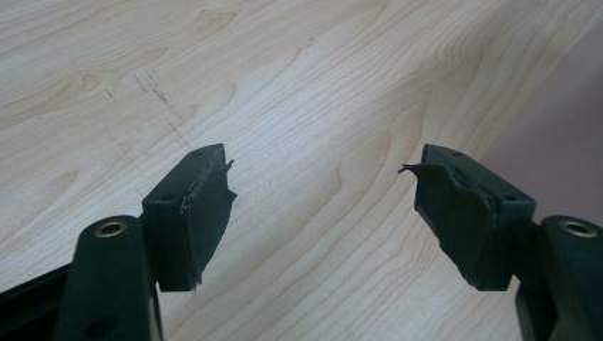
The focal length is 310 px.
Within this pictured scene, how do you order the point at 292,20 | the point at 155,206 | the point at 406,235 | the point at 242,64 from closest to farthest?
the point at 155,206 → the point at 406,235 → the point at 242,64 → the point at 292,20

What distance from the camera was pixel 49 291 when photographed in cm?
6.2

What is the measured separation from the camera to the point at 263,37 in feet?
0.815

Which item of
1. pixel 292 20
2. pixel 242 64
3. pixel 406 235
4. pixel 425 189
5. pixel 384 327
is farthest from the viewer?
pixel 292 20

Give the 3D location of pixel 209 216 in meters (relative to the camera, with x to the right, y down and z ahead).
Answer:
(-0.025, 0.013, 0.087)

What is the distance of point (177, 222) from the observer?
72 mm

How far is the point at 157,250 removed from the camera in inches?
2.93

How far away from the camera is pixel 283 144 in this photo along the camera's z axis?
0.684 ft

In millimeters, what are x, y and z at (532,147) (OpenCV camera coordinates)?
(141, -14, 184)

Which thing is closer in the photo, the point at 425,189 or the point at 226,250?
the point at 425,189

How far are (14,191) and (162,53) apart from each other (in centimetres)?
12.7

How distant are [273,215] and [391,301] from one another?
84 millimetres

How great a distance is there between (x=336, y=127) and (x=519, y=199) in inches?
6.17

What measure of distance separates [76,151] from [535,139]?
0.277 m

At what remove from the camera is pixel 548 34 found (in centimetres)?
30.6

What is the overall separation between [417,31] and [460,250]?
0.254 m

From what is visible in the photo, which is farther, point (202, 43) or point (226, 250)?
point (202, 43)

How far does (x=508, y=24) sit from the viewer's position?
304 millimetres

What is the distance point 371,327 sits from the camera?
16.8 cm

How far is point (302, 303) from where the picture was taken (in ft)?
0.551

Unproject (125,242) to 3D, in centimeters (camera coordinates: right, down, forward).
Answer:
(-3.7, 1.5, 6.5)

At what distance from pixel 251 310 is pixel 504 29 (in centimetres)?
34.0

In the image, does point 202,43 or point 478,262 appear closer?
point 478,262
